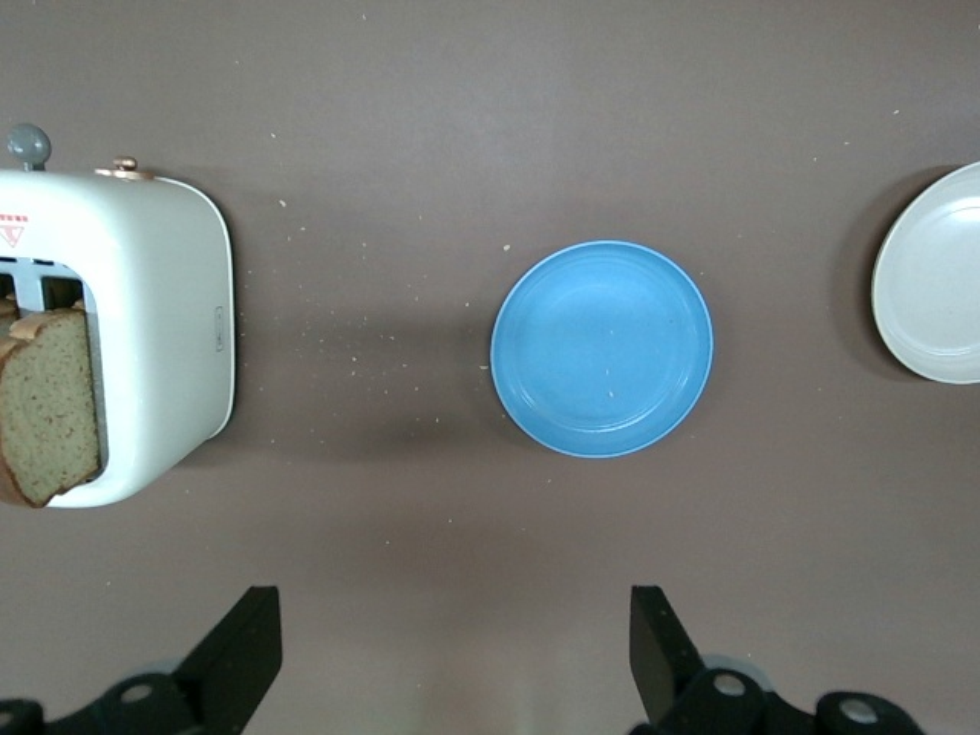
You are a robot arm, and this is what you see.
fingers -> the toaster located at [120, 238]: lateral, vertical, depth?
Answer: Estimate: 22.3cm left, 12.8cm up and 21.3cm forward.
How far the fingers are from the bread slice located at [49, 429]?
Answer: Close to 31.8cm.
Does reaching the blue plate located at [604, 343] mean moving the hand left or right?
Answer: Right!
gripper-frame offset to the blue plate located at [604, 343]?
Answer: Move the gripper 11.0cm right, 5.6cm up and 38.9cm forward.
